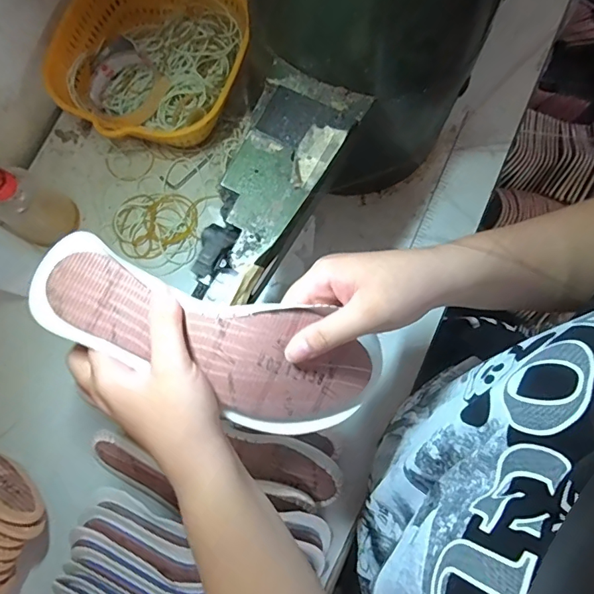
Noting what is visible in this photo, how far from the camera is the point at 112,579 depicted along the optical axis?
44.1 centimetres

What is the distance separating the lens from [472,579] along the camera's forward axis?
0.754 feet

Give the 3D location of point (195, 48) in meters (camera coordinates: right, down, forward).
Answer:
(-0.113, -0.278, 0.521)

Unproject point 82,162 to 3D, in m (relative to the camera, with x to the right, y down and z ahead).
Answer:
(-0.259, -0.163, 0.562)

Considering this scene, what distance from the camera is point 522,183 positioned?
1025 mm

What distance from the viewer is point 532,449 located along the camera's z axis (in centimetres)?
25.2

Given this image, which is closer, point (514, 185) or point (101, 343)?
point (101, 343)

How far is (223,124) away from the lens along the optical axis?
0.57 metres

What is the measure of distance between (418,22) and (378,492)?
37.1 centimetres

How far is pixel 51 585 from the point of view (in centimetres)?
45.5

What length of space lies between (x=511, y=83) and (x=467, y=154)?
0.12m

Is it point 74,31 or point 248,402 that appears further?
point 74,31

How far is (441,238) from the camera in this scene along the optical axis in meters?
0.54

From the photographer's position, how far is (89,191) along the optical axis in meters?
0.56

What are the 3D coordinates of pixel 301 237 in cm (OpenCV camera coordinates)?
(0.5, -7.0, 54.3)

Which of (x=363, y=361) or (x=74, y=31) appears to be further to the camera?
(x=74, y=31)

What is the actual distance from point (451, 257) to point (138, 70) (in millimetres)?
416

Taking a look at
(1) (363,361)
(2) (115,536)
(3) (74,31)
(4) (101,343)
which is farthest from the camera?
(3) (74,31)

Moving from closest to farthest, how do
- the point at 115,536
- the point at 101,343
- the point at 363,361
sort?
the point at 101,343
the point at 363,361
the point at 115,536

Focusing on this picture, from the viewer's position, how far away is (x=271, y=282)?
538 millimetres

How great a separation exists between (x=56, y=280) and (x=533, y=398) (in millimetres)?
312

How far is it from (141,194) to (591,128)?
3.285 feet

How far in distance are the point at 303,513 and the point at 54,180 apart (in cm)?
47.2
